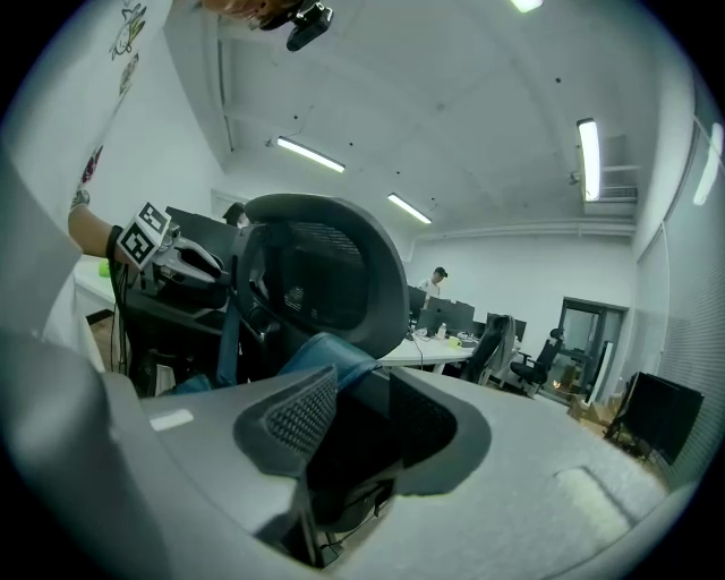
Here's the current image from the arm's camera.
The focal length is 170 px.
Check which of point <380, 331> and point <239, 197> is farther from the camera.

Point <239, 197> sits farther back.

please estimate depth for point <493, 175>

Depth: 6.6 ft.

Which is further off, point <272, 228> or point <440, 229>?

Point <440, 229> is deeper.

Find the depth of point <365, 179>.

Roughly 10.6 ft.

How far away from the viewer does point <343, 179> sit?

That's 10.9 ft.

